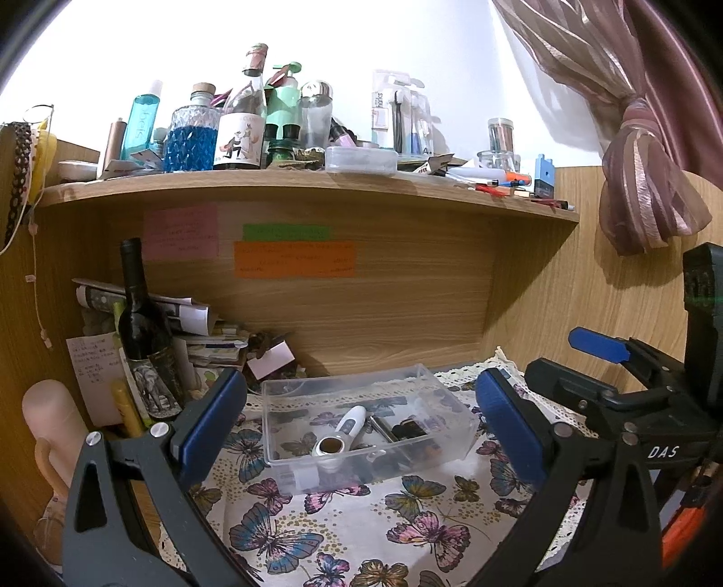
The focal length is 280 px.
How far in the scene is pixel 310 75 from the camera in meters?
0.379

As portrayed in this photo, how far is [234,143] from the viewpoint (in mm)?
221

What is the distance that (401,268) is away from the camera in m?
0.511

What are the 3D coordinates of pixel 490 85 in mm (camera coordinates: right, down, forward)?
(303, -488, 467)

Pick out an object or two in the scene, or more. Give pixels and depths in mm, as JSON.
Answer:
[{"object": "metal cylinder", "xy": [384, 429], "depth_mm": 361}, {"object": "butterfly cloth", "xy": [344, 528], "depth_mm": 213}, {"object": "white thermometer", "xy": [348, 427], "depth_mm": 355}]

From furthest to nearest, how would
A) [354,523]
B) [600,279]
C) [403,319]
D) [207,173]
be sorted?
[403,319]
[600,279]
[354,523]
[207,173]

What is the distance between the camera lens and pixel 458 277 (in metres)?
0.550

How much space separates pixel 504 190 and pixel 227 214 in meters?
0.405

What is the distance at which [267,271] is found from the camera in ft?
1.456

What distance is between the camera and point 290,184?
22.4cm

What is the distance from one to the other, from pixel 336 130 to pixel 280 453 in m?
0.445

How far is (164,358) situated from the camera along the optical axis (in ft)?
0.844

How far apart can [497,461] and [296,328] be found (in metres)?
0.397

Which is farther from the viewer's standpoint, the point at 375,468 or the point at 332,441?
the point at 332,441

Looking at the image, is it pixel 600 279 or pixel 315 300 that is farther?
pixel 315 300

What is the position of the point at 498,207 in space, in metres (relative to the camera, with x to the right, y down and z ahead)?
(0.160, -0.099, 0.287)

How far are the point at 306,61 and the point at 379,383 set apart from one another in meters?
0.601

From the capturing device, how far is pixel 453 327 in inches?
22.83
